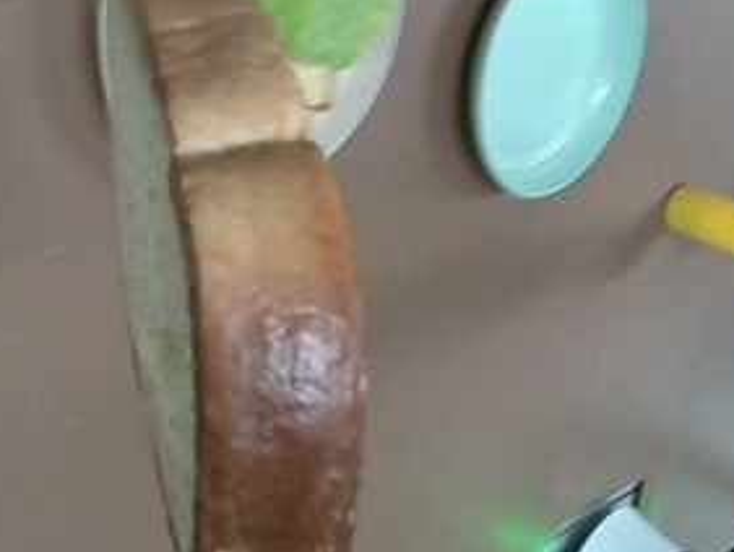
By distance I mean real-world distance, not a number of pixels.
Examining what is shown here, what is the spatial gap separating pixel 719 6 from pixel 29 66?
705 mm

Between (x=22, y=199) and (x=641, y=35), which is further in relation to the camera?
(x=641, y=35)

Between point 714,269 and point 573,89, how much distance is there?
0.461m

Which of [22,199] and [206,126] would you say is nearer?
[206,126]

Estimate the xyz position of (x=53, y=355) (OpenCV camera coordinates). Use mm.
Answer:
(-172, 43, 547)

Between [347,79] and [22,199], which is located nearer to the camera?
[22,199]

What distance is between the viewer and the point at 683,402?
1267 millimetres

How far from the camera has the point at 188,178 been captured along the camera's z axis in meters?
0.108

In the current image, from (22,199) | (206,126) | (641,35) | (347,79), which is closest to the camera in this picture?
(206,126)

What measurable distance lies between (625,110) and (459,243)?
0.224 metres

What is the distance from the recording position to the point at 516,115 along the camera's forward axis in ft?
2.518

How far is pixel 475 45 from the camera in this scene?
0.712 m

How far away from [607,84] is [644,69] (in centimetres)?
8.9

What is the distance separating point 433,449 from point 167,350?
0.733 meters

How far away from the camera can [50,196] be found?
50.9 centimetres

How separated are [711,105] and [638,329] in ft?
0.802

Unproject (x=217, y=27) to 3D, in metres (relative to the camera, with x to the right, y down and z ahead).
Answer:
(-0.020, -0.033, 0.131)

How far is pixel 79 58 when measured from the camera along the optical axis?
49.3 centimetres

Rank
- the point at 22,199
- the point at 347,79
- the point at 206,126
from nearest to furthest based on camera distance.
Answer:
the point at 206,126 < the point at 22,199 < the point at 347,79

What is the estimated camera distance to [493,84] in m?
0.730

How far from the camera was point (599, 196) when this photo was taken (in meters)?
0.921

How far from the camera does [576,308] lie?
966 mm

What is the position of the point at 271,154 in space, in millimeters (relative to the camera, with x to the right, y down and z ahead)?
(-11, -14, 113)
